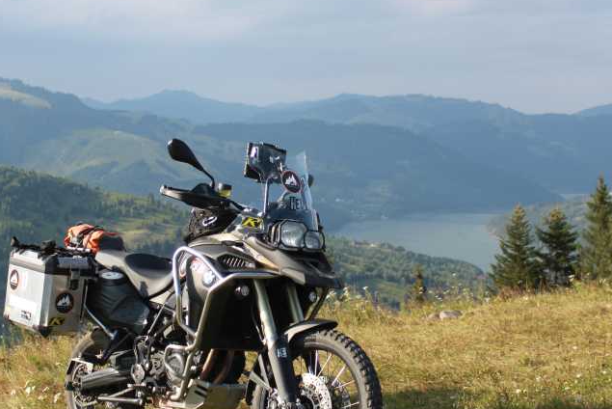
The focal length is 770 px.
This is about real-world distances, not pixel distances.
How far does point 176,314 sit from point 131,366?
0.78 meters

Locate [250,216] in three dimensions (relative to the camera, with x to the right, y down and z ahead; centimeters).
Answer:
(-40, 9, 545)

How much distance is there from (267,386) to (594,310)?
531cm

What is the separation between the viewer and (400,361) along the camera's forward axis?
7647mm

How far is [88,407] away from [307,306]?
245 centimetres

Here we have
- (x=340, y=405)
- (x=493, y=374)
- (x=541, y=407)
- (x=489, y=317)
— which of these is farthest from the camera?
(x=489, y=317)

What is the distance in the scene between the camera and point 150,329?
5993 millimetres

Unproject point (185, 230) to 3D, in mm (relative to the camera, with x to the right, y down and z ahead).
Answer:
(-930, 198, 5882)

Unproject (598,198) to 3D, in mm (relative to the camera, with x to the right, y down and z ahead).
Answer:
(23771, -496, 64459)

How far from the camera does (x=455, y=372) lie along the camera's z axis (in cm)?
715

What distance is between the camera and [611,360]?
7082 mm

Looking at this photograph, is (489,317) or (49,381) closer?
(49,381)

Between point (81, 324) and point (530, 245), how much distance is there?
50.7m

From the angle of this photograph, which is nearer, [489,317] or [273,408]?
[273,408]

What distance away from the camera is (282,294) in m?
5.29

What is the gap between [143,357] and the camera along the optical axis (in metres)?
5.89

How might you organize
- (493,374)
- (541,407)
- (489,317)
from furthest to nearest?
(489,317) > (493,374) > (541,407)

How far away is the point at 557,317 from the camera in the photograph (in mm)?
8874

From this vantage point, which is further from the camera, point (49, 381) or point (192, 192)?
point (49, 381)

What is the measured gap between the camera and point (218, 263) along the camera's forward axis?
5314mm

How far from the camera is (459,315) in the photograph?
10.2 metres

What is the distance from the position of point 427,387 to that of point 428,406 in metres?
0.64

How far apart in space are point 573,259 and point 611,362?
163 feet
